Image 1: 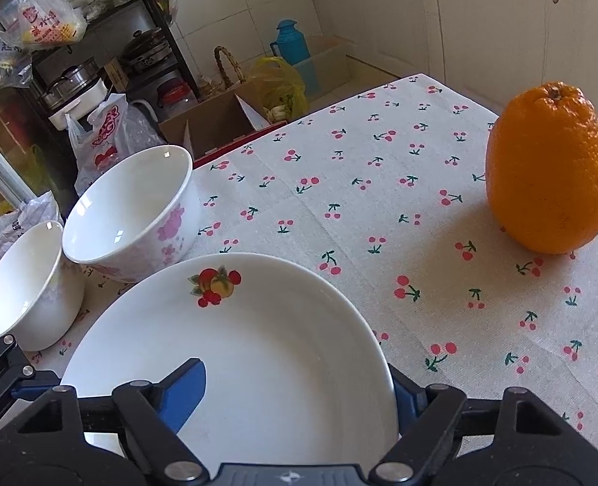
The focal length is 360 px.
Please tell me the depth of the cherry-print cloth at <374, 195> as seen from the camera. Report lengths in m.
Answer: Roughly 0.237 meters
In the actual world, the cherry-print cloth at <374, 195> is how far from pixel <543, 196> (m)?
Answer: Roughly 0.115 meters
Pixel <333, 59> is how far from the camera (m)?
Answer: Roughly 1.475 meters
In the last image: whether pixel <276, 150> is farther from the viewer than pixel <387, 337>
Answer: Yes
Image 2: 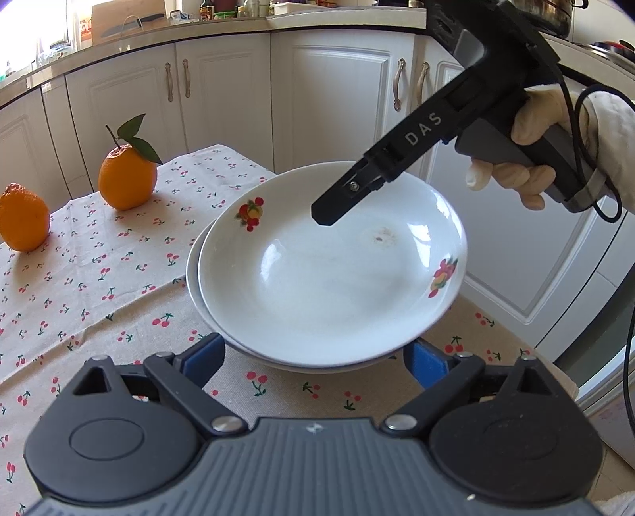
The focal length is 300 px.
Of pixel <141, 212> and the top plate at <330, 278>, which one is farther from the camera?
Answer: Pixel <141, 212>
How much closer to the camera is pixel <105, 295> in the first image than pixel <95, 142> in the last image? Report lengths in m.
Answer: 0.459 meters
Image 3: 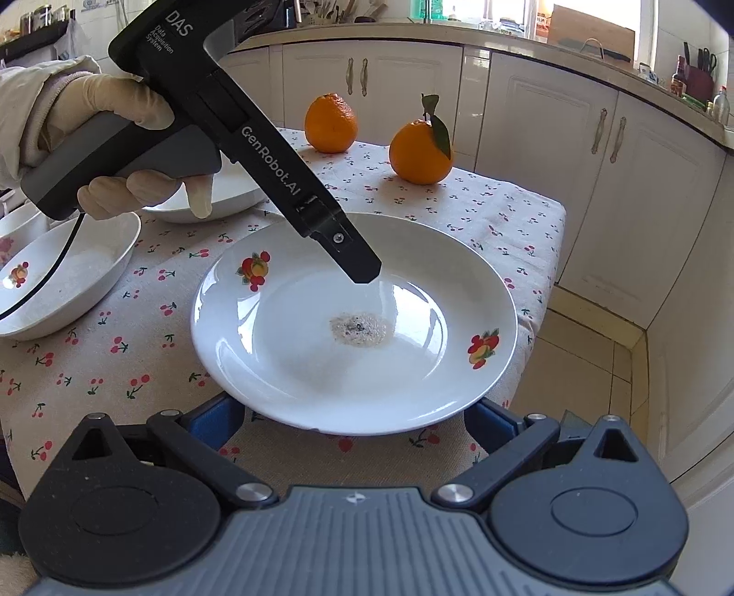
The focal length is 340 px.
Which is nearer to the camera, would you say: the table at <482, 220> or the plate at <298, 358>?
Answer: The plate
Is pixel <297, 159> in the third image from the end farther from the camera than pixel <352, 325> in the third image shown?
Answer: Yes
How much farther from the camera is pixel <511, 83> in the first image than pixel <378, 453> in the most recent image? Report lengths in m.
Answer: 0.639 meters
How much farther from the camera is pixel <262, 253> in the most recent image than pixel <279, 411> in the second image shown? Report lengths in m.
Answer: 0.045 meters
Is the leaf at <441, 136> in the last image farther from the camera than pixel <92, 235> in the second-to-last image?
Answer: Yes
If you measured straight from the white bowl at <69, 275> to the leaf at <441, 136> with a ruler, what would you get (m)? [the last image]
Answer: Roughly 0.416 meters
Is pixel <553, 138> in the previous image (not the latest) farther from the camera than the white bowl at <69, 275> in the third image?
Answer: No
